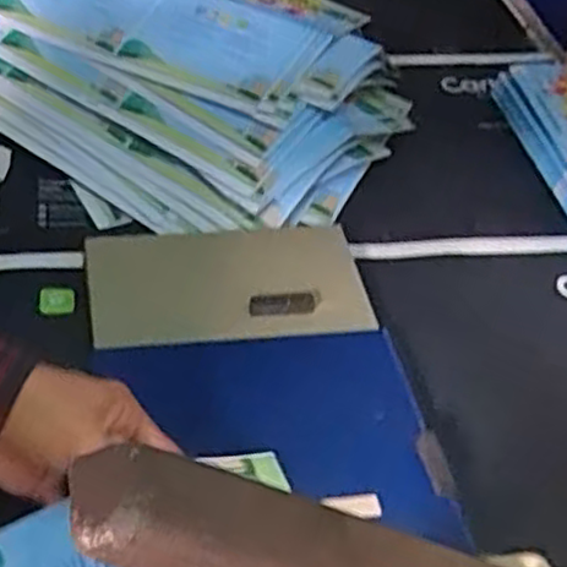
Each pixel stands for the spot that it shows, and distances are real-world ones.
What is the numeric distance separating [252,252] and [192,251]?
46 mm

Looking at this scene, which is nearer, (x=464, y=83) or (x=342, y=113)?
(x=342, y=113)

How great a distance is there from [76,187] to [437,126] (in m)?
0.36

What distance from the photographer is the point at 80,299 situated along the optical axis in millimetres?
609

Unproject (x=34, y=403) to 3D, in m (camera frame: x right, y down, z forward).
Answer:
(-0.121, 0.058, 0.391)

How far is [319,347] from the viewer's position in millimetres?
581

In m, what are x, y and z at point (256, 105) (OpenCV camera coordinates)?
(-0.023, -0.148, 0.685)

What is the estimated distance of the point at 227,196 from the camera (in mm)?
666

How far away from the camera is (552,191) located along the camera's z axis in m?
0.78

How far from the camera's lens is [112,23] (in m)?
0.76

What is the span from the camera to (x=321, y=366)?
0.57m

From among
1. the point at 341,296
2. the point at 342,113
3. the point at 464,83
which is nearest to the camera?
the point at 341,296

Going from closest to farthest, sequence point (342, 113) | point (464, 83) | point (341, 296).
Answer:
point (341, 296) < point (342, 113) < point (464, 83)

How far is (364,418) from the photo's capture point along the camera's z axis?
1.808 ft

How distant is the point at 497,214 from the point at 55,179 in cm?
38.5

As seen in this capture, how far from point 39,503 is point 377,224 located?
1.243ft

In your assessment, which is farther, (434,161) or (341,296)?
(434,161)

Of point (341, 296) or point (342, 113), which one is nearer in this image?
point (341, 296)

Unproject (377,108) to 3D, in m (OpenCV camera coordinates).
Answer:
(0.086, -0.163, 0.778)

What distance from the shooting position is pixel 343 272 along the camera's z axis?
2.070 feet

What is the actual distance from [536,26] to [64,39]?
544 millimetres

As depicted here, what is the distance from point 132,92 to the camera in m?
0.71

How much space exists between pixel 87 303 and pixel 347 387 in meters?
0.20
